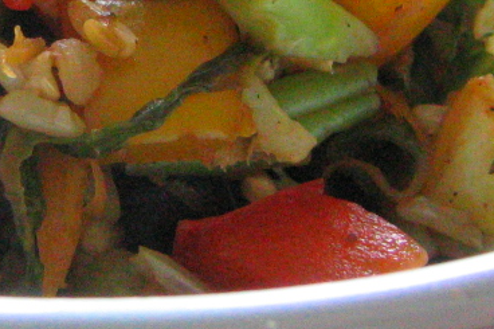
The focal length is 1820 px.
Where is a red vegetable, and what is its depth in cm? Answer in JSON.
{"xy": [293, 242], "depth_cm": 20.4}
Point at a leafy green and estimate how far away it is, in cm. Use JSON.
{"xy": [91, 147], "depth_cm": 20.8}
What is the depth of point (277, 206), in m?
0.209
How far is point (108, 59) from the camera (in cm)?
20.8
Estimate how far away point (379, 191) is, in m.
0.222
